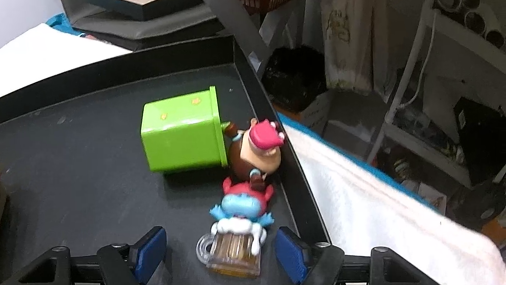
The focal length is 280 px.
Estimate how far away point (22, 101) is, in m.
0.250
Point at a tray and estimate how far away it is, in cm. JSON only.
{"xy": [63, 138], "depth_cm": 23.0}
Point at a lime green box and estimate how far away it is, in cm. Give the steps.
Pixel: (182, 136)
Edges: (142, 140), (222, 125)
Size in pixels = √((222 - 142)² + (140 - 125)²) = 81 px
True size ≈ 5.0 cm
Depth = focal length × true size / size in pixels = 280 × 5.0 / 81 = 17.3 cm
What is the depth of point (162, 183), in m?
0.192
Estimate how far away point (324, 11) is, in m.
0.437
